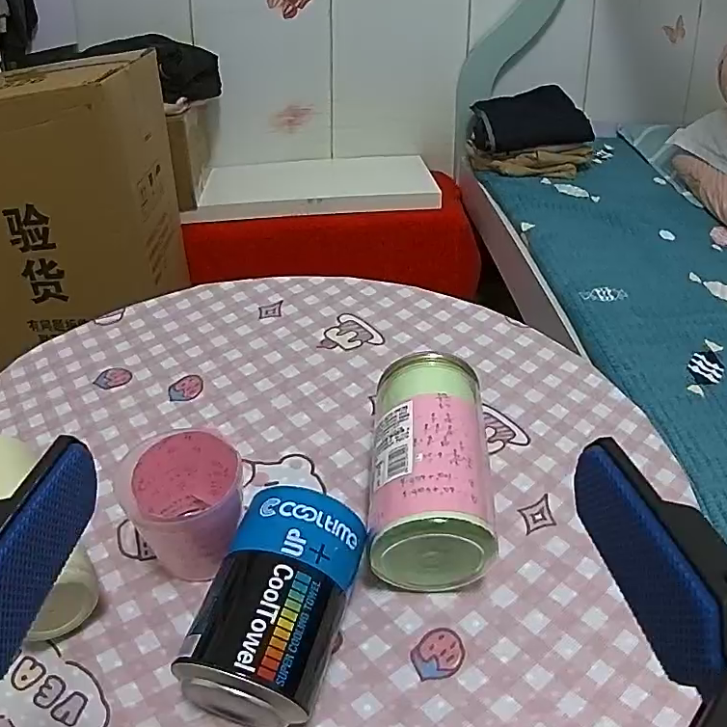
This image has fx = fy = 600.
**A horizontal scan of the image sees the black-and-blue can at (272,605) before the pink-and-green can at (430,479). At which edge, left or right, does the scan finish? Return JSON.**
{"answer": "right"}

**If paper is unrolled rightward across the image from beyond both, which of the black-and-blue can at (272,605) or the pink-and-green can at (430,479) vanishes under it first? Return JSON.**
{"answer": "the black-and-blue can"}

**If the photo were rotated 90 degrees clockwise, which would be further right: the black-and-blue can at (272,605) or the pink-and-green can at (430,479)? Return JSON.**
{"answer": "the pink-and-green can"}

